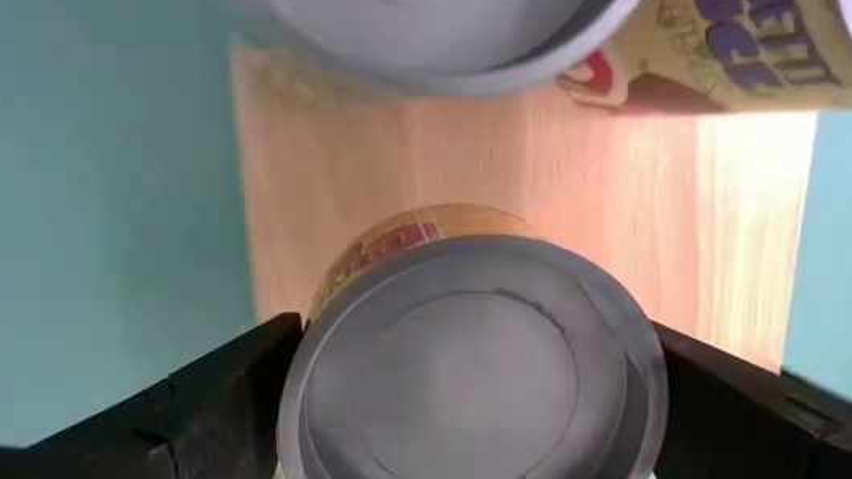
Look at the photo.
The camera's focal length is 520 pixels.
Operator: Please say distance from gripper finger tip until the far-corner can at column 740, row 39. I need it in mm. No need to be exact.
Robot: 75 millimeters from the fingertips.
